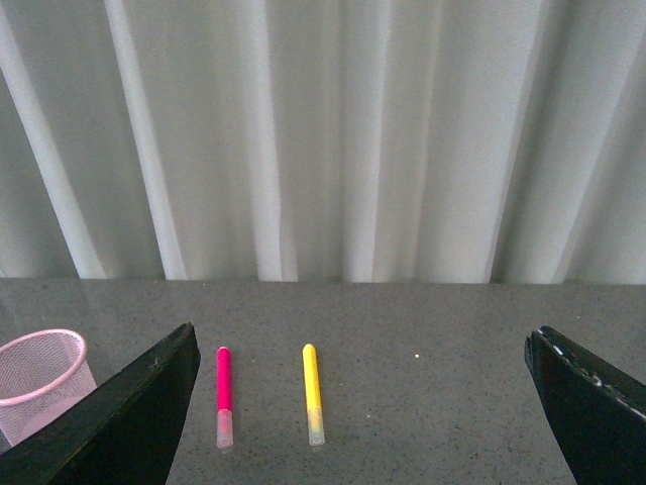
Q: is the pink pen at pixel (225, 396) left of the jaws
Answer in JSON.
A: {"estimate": true}
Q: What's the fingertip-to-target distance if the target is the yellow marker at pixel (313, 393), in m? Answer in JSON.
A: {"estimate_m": 0.367}
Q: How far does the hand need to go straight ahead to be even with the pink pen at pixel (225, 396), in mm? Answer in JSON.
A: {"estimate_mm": 221}
